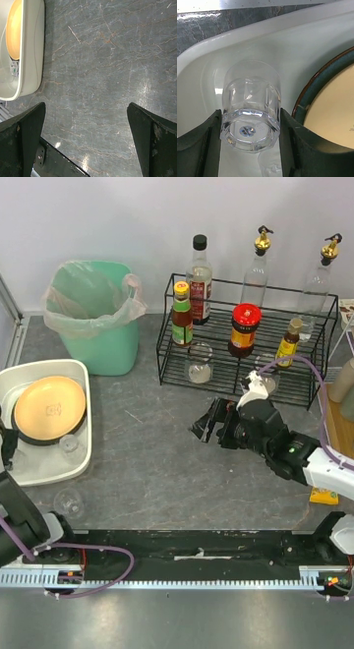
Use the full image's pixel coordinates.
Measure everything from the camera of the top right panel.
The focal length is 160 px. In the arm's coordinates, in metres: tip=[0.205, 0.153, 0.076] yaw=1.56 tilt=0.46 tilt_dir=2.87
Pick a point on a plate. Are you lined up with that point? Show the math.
Plate: at (346, 114)
Where the gripper would land: (251, 114)
Gap right in the image ≈ 0.140 m
Gap up in the image ≈ -0.041 m
Image right, in the arm's axes = (cos(yaw), sin(yaw)) = (cos(1.56), sin(1.56)) = (0.011, 1.000)
Image up, in the arm's axes = (-sin(yaw), cos(yaw)) = (-1.000, 0.011)
Move = gap right × image right + gap up × image up = 0.140 × (0.011, 1.000) + (-0.041) × (-1.000, 0.011) = (0.043, 0.140) m
New position = tip + move = (0.205, 0.153) + (0.043, 0.140) = (0.248, 0.293) m
Length of the move = √(0.043² + 0.140²) = 0.146 m
Lined up (within 0.02 m)? 0.146 ≥ 0.02, so no
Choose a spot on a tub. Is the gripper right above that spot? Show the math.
Tub: at (193, 76)
Where the gripper would land: (251, 114)
Gap right in the image ≈ -0.055 m
Gap up in the image ≈ 0.026 m
Image right, in the arm's axes = (cos(yaw), sin(yaw)) = (cos(1.56), sin(1.56)) = (0.011, 1.000)
Image up, in the arm's axes = (-sin(yaw), cos(yaw)) = (-1.000, 0.011)
Move = gap right × image right + gap up × image up = -0.055 × (0.011, 1.000) + 0.026 × (-1.000, 0.011) = (-0.027, -0.055) m
New position = tip + move = (0.205, 0.153) + (-0.027, -0.055) = (0.178, 0.098) m
Length of the move = √((-0.027)² + (-0.055)²) = 0.061 m
Lined up (within 0.02 m)? 0.061 ≥ 0.02, so no
